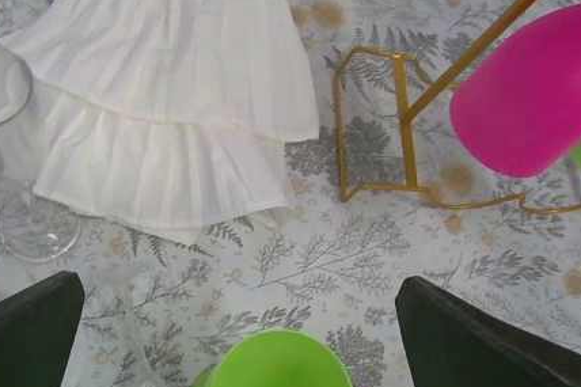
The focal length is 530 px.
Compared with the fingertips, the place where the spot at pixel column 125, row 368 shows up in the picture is lower.
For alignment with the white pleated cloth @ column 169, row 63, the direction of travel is left.
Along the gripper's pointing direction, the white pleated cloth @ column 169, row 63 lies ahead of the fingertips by 33.6 cm.
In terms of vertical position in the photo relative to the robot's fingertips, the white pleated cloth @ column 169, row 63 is further up.
